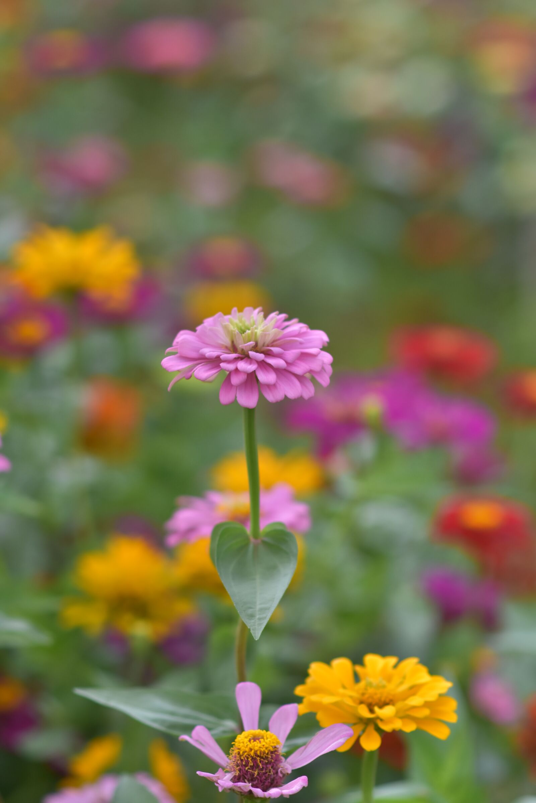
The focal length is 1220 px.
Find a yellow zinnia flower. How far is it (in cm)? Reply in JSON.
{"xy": [377, 699], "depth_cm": 46.4}
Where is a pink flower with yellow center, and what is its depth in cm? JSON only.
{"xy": [264, 750], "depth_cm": 44.5}
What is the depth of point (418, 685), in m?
0.470
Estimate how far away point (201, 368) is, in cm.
45.3
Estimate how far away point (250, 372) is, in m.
0.447
